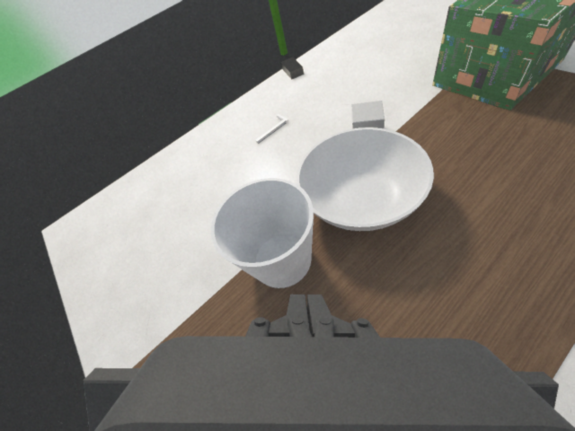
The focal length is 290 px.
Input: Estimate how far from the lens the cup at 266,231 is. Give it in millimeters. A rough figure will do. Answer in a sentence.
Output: The estimated depth of the cup at 266,231 from the camera is 303 mm.
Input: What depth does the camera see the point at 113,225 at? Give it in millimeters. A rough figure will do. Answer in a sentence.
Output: The distance between the lens and the point at 113,225 is 383 mm.
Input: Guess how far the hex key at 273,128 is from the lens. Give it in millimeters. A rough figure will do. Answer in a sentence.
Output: The range from the camera to the hex key at 273,128 is 419 mm.
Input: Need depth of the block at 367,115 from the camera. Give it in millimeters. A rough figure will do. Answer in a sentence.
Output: The photo places the block at 367,115 at a depth of 344 mm.
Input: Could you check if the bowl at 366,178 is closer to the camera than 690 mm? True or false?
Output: true
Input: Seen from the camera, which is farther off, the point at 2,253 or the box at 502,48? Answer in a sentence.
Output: Between the box at 502,48 and the point at 2,253, the one that lies farther from the camera is the point at 2,253.
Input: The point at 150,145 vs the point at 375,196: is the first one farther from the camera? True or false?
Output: true
